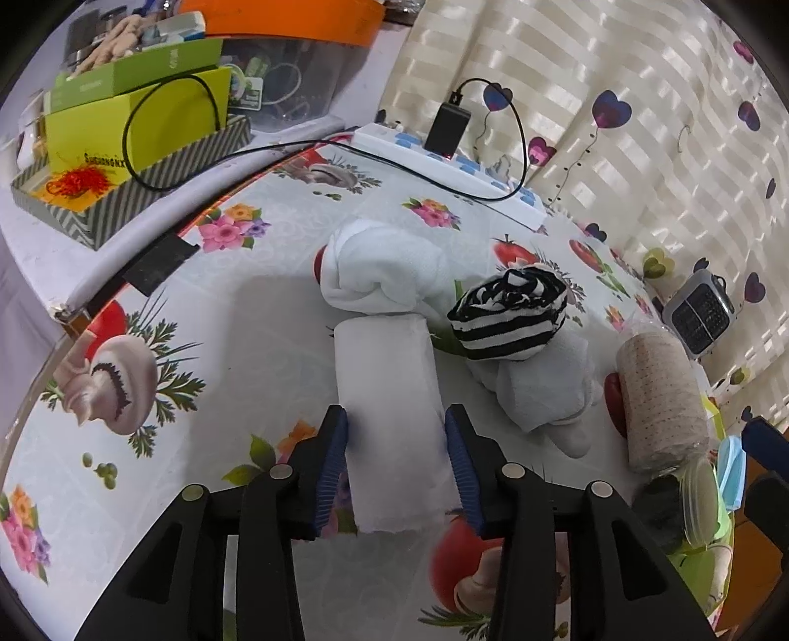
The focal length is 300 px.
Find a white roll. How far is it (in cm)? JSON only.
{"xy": [401, 479], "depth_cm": 10.7}
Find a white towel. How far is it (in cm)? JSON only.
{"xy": [376, 267], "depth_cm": 13.6}
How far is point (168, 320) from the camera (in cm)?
13.1
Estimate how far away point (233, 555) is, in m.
0.085
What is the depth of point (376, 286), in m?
0.137
